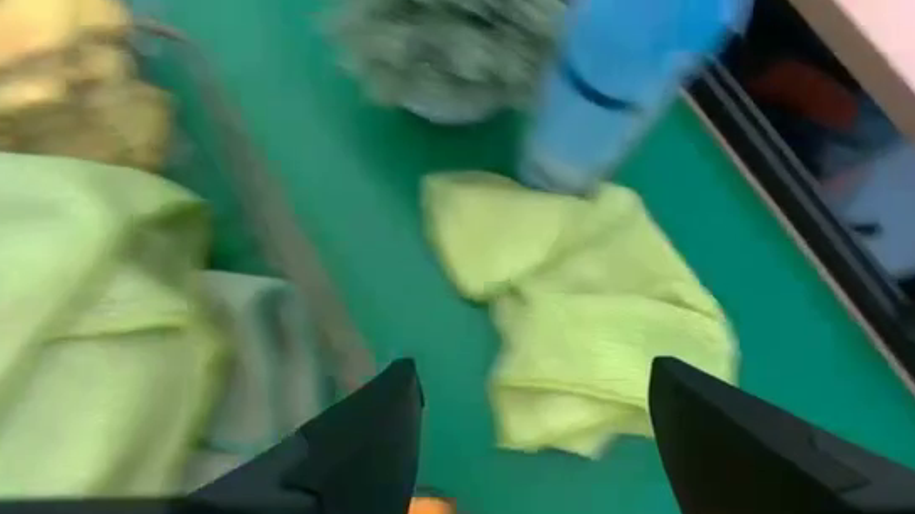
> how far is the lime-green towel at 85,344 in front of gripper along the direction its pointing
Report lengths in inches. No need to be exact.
~4 inches
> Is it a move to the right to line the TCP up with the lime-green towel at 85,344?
No
